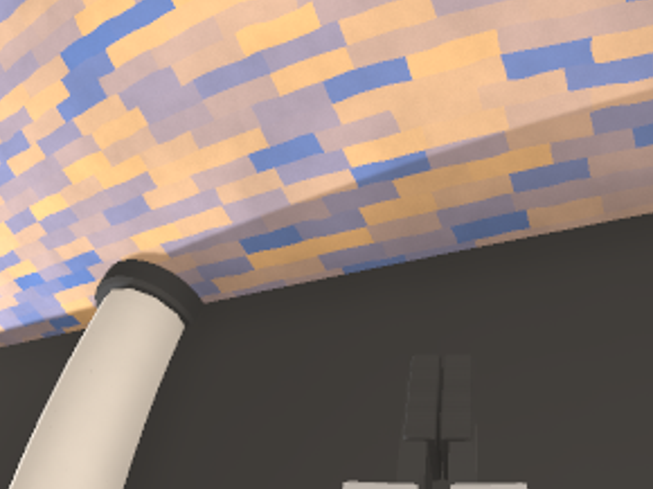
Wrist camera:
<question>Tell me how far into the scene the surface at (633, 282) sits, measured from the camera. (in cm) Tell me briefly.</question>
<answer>It's about 22.4 cm away.</answer>
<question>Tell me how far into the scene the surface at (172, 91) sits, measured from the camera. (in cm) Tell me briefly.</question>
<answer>It's about 27.5 cm away.</answer>
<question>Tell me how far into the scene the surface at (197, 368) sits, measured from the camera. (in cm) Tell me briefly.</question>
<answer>It's about 33.1 cm away.</answer>
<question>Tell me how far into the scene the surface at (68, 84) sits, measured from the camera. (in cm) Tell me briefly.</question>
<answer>It's about 28.7 cm away.</answer>
